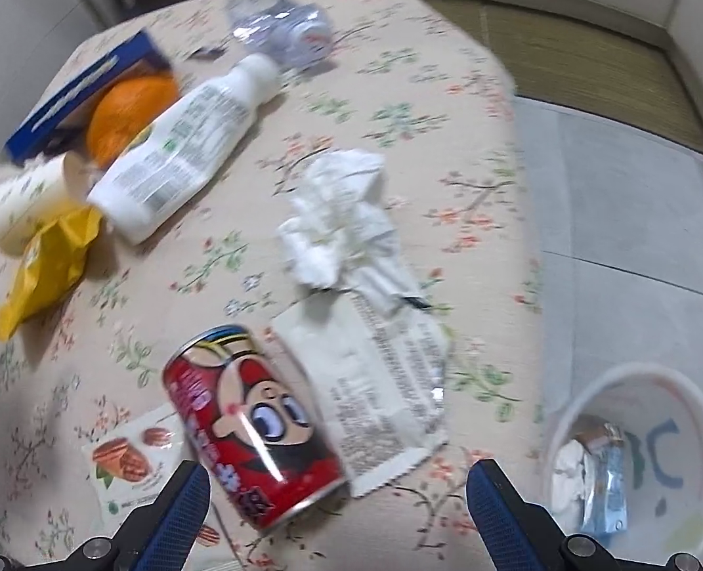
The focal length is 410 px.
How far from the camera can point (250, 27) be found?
1.116 ft

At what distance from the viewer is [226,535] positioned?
167 mm

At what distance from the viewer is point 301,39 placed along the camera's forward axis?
26.1 cm

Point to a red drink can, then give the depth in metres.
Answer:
(252, 423), 0.145 metres

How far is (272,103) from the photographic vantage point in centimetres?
28.4

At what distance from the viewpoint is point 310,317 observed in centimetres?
19.9

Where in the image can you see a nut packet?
(134,456)

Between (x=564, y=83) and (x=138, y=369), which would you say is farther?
(x=564, y=83)

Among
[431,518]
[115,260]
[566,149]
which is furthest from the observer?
[566,149]

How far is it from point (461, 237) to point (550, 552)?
172 millimetres

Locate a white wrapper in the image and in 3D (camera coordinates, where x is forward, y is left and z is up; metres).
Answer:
(383, 384), at (0.179, -0.015, -0.044)

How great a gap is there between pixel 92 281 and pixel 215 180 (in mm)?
112

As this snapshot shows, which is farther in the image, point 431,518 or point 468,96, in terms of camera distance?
point 468,96

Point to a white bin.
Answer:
(692, 397)

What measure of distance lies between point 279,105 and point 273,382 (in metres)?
0.214

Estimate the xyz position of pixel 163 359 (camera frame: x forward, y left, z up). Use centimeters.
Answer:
(21.1, 10.8, -3.9)

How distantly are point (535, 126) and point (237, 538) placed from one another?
2.158 ft

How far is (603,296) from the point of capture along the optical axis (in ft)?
1.460

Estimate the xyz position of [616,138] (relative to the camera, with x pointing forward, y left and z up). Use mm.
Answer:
(545, -440, 270)

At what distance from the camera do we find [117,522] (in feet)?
0.514

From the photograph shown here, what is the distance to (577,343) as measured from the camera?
0.427 metres
